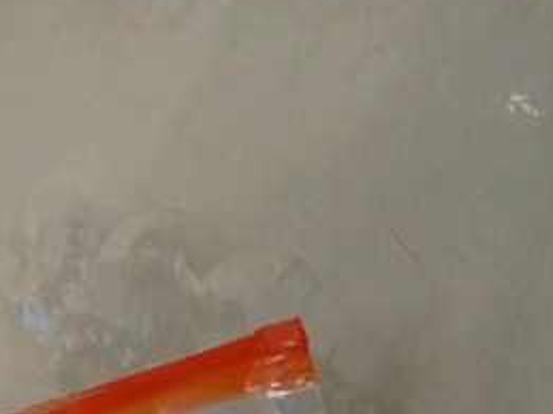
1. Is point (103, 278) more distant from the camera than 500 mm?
nope
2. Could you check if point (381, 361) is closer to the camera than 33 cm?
yep
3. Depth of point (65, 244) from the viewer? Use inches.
12.0 in from the camera.
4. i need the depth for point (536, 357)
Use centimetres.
About 23.2 cm from the camera.
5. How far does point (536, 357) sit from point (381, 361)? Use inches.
It comes to 1.5 in.
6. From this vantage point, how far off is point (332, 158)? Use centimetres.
26.6 cm from the camera.
